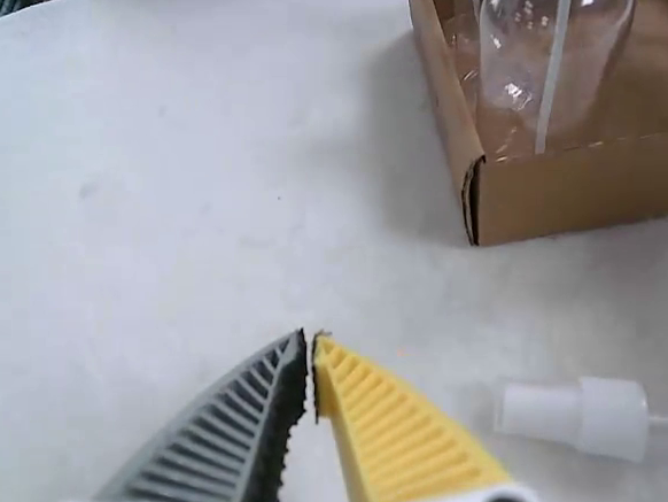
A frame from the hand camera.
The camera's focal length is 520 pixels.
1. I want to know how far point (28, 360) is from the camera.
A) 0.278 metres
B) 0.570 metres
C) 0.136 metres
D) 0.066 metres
A)
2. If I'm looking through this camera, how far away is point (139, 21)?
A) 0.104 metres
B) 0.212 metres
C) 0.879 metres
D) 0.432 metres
D)
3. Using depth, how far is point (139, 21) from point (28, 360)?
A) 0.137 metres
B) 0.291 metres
B)
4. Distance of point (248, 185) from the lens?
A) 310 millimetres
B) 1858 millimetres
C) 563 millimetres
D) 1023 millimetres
A)
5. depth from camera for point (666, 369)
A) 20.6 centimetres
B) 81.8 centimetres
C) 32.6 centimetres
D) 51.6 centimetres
A)
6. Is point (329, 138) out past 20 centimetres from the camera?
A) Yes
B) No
A)
